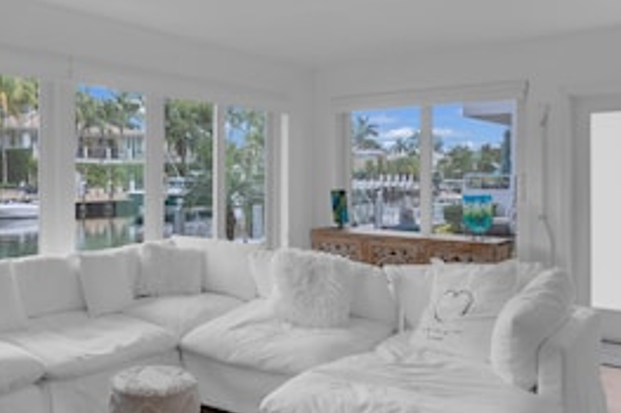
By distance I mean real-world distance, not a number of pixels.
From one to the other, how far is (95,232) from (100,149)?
0.60 m

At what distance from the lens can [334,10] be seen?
4.58 metres

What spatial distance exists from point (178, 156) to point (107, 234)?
3.20ft

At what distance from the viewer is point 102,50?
4.48 metres

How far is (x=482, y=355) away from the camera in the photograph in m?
3.17

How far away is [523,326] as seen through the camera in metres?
2.77

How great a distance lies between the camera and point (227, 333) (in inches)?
145

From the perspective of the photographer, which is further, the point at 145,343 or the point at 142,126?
the point at 142,126

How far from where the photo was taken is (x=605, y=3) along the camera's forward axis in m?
4.70

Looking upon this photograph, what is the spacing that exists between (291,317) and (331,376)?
1.02m

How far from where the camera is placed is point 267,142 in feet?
21.3

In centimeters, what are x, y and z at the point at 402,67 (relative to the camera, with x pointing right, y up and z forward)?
(76, 127, 637)

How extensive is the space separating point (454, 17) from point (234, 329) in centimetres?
268

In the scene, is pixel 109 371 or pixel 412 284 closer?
pixel 109 371

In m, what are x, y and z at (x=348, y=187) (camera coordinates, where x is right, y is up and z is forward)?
(0.31, 0.19, 6.84)

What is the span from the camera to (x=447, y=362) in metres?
3.10

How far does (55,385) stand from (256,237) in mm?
3456

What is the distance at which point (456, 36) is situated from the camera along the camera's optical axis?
556 cm

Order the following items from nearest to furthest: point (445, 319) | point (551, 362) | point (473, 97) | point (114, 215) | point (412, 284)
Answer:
1. point (551, 362)
2. point (445, 319)
3. point (412, 284)
4. point (114, 215)
5. point (473, 97)

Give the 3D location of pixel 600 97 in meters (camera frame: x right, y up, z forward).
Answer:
(2.10, 0.83, 5.67)

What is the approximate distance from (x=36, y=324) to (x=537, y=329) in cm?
245

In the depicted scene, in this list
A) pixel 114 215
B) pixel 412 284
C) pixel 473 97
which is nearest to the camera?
pixel 412 284
